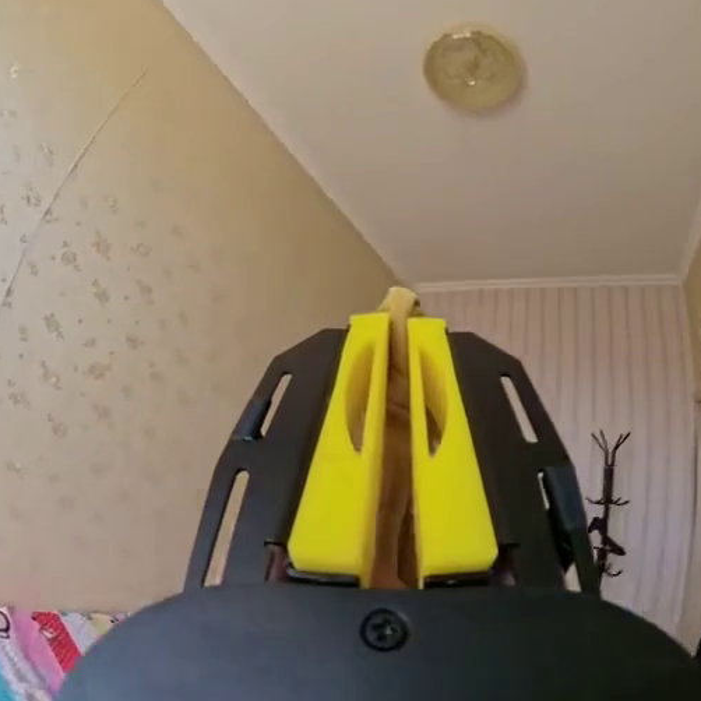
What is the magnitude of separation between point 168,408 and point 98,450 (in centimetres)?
47.3

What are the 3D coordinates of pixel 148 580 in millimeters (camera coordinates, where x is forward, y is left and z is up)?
(1984, 1230, -1357)

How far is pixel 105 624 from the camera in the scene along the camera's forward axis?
160.0cm

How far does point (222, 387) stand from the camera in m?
2.463

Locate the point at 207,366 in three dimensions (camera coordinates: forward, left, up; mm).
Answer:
(2367, 885, -105)

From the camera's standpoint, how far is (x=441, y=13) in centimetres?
130.8

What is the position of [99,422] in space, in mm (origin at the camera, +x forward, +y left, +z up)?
(1838, 1314, -384)

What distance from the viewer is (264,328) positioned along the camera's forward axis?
2.704 meters

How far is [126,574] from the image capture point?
1.879 metres

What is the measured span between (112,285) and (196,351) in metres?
0.640

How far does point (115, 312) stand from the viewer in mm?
1883

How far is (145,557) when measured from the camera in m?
1.991

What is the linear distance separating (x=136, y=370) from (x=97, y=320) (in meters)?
0.346

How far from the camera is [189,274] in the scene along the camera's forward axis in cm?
221.0

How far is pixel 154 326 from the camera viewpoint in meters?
2.075
